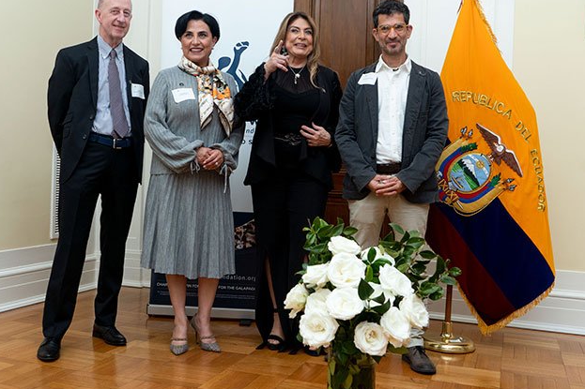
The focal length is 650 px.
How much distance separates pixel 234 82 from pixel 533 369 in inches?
75.0

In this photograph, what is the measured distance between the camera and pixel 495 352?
3193 millimetres

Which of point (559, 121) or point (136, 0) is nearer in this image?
point (559, 121)

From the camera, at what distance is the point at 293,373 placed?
2.69 meters

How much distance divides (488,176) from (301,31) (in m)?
1.17

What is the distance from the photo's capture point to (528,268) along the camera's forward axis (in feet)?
10.6

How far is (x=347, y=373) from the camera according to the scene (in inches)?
66.1

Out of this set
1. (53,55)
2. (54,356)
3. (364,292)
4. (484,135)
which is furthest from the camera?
(53,55)

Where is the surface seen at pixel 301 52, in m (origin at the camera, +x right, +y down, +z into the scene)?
(0.04, -0.67, 3.01)

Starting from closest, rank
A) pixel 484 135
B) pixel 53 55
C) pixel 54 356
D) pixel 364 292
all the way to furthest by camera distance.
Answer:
pixel 364 292
pixel 54 356
pixel 484 135
pixel 53 55

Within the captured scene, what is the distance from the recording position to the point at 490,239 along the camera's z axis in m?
3.25

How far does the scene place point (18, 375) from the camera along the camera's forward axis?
251cm

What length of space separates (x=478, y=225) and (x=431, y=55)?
3.79 feet

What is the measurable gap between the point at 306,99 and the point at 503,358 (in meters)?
1.51

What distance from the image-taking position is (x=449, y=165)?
326 cm

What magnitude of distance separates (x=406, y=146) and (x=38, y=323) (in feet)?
6.85

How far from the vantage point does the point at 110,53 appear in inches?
117

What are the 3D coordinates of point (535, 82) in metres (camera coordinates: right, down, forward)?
(1.37, -0.63, 3.72)

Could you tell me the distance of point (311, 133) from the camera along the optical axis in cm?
297

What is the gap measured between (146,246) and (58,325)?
1.68 ft

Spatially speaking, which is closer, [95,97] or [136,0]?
[95,97]

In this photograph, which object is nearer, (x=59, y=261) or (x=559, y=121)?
(x=59, y=261)

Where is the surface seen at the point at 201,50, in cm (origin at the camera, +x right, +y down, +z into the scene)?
(-43, -68, 300)
